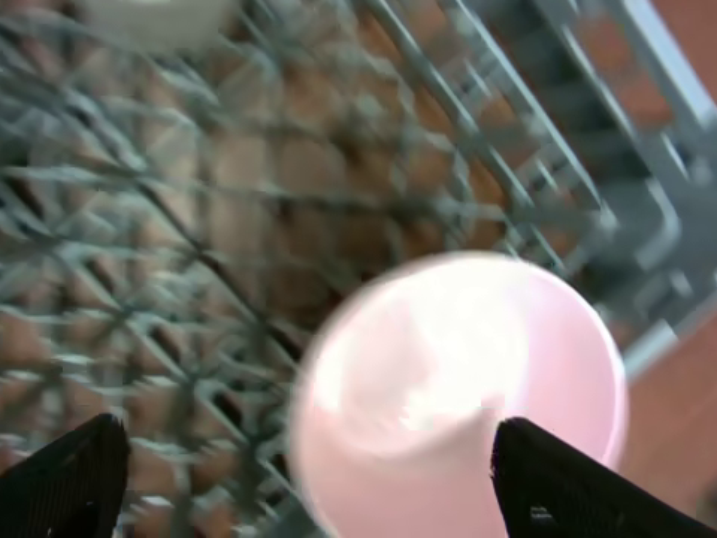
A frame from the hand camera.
| the spot at (578, 217) observed depth | 319 millimetres |
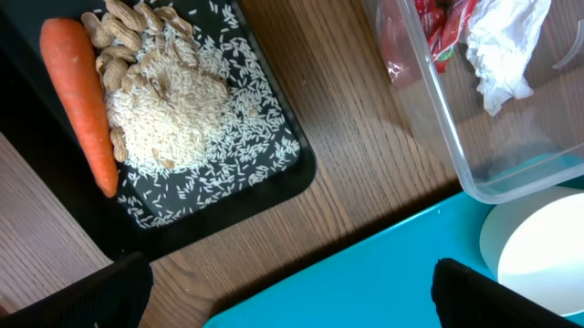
| the spot at (419, 31) observed depth | 139 millimetres |
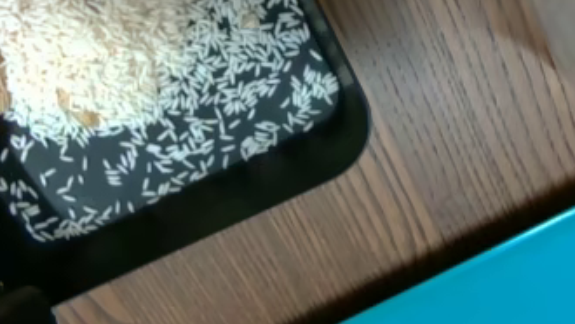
| the spot at (28, 121) observed depth | 259 millimetres |
